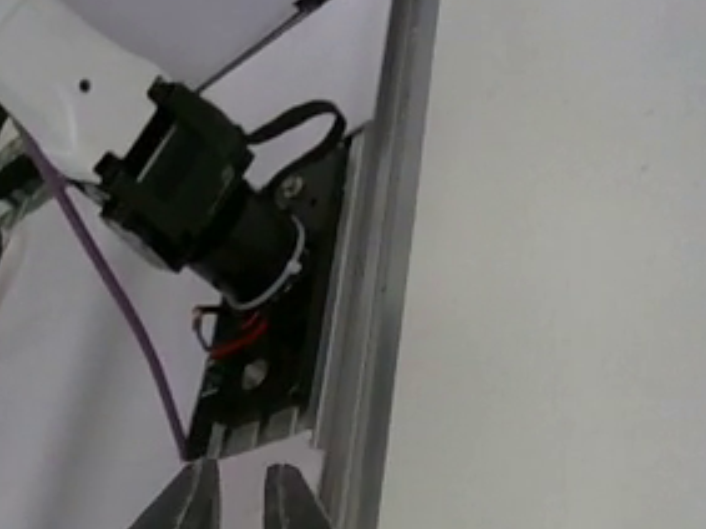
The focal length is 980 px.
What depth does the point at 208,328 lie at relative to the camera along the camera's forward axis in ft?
2.10

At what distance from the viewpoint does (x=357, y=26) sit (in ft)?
2.43

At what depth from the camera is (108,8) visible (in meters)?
0.85

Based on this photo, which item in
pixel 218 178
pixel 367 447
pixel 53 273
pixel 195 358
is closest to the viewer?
pixel 367 447

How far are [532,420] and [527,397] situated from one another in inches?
0.50

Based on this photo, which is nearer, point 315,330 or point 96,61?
point 96,61

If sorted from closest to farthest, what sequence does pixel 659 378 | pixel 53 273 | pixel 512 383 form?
pixel 659 378 → pixel 512 383 → pixel 53 273

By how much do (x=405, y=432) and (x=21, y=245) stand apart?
2.074ft

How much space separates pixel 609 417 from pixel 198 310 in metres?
0.31

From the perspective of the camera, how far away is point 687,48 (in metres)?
0.48

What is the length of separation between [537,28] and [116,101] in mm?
245

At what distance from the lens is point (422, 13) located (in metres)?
0.71

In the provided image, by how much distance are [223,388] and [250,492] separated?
88 mm

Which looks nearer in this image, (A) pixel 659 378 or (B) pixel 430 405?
(A) pixel 659 378

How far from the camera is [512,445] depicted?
1.328 feet

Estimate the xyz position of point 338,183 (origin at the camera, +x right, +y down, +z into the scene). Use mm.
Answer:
(-10, -49, 621)

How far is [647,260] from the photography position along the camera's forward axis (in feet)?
1.37

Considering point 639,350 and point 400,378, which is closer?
point 639,350

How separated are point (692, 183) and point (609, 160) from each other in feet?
0.17

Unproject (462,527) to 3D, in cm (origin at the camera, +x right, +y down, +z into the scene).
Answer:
(4.5, 10.8, 39.5)

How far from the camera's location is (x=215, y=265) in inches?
22.19

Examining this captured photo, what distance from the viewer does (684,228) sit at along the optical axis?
0.41 m

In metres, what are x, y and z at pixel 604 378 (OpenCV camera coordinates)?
(0.100, 0.046, 0.394)
